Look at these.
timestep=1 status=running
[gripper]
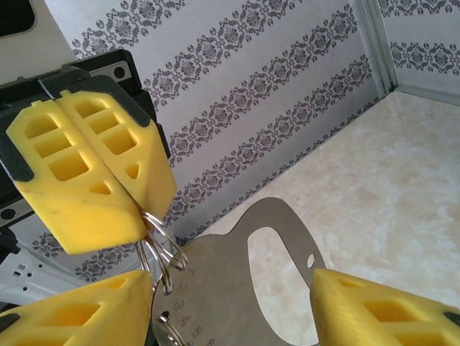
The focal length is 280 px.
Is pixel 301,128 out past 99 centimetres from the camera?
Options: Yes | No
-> No
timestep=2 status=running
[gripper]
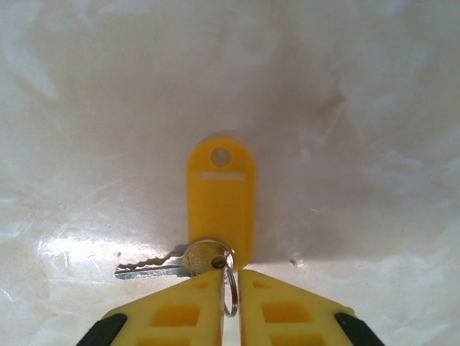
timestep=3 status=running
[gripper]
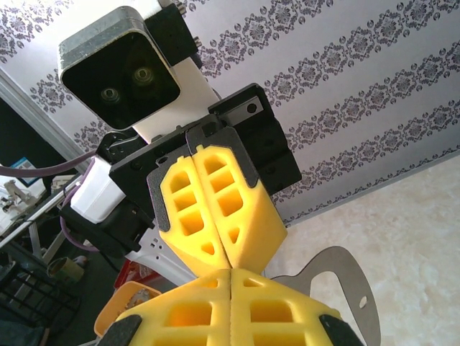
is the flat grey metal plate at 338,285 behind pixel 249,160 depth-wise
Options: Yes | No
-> Yes
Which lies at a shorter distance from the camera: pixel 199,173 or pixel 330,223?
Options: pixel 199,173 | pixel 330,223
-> pixel 199,173
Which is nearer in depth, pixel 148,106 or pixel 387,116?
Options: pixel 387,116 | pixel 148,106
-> pixel 148,106
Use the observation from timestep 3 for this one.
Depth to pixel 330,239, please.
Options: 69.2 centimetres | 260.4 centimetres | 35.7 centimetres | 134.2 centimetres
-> 69.2 centimetres
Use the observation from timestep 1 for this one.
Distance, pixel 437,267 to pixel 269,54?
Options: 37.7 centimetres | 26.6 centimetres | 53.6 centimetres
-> 53.6 centimetres
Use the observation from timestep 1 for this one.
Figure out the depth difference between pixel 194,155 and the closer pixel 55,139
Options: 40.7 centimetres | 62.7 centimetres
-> 62.7 centimetres
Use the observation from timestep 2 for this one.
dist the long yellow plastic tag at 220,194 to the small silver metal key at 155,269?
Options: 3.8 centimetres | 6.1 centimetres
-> 3.8 centimetres
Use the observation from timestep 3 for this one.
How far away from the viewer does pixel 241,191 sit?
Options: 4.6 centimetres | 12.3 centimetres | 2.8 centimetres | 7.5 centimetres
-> 12.3 centimetres
